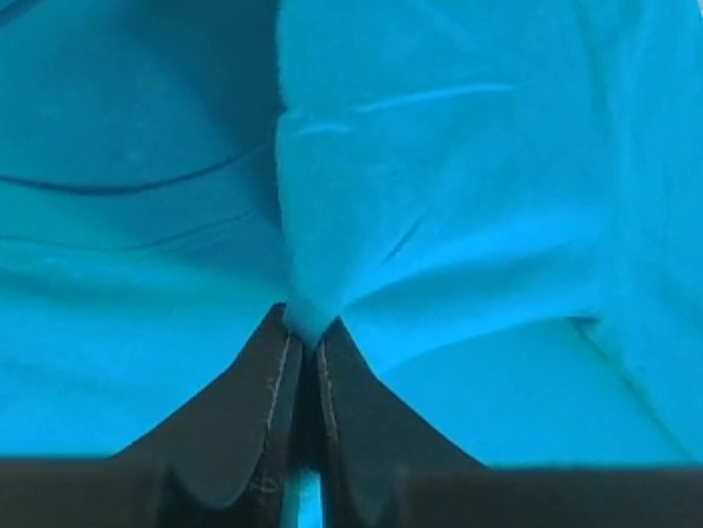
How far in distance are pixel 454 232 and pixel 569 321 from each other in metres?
0.097

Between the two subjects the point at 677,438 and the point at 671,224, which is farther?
the point at 677,438

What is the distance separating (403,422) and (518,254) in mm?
177

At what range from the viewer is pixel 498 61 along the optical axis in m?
0.226

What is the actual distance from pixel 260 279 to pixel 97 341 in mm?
53

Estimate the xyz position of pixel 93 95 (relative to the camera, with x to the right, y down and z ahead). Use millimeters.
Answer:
(-65, -42, 194)

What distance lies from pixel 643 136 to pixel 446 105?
0.287 feet

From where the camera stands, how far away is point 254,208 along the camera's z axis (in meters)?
0.232

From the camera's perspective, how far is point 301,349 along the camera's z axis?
0.383 feet

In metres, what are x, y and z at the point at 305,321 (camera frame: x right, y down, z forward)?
(-0.008, 0.009, 0.132)

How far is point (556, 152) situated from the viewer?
24.9 centimetres

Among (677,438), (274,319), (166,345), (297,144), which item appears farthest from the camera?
(677,438)

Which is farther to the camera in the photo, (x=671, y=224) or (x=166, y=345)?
(x=671, y=224)

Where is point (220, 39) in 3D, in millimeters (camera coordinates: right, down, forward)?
(-34, -58, 199)

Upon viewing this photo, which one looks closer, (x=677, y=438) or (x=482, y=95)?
(x=482, y=95)

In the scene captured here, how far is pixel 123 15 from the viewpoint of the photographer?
0.606 feet

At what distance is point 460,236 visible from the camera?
0.239 metres

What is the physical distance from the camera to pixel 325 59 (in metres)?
0.204

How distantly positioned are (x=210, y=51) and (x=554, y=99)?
106 mm

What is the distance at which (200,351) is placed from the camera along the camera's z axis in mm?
257

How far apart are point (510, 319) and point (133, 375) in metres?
0.129

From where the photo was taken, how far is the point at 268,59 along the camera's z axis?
20.7 centimetres

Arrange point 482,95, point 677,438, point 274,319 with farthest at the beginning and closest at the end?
point 677,438 → point 482,95 → point 274,319
